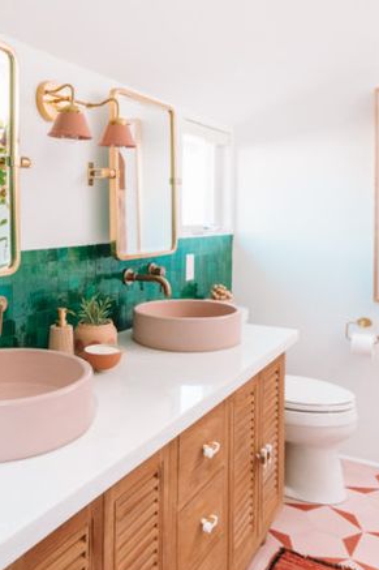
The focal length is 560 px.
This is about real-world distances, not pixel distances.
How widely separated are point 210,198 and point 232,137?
38cm

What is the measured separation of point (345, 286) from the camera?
2.96 metres

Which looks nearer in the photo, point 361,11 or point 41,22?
point 41,22

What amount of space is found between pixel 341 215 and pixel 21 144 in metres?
1.81

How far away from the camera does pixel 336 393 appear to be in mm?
2608

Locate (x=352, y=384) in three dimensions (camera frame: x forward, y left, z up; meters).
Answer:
(3.01, -0.84, -0.50)

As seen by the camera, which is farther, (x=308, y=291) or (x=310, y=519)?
(x=308, y=291)

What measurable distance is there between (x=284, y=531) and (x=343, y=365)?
3.13 ft

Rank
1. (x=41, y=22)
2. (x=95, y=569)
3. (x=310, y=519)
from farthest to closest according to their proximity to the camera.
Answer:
(x=310, y=519)
(x=41, y=22)
(x=95, y=569)

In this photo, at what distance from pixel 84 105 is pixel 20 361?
36.8 inches

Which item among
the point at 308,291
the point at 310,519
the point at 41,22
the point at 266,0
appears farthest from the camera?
the point at 308,291

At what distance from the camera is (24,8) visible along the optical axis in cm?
151

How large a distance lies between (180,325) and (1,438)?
92cm

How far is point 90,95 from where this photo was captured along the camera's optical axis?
6.55 ft

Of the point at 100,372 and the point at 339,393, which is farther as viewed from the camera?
the point at 339,393

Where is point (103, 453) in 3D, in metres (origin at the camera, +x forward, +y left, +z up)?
(1.14, 0.18, -0.34)

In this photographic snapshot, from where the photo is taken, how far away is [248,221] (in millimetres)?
3170

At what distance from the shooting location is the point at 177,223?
250 centimetres

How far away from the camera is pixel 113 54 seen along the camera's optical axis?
1.93 meters

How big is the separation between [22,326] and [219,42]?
1.34 meters

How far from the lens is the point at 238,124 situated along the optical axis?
10.2ft

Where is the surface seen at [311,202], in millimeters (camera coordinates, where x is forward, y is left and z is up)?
(2994, -651, 446)

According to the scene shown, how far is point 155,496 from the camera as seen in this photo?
135 centimetres
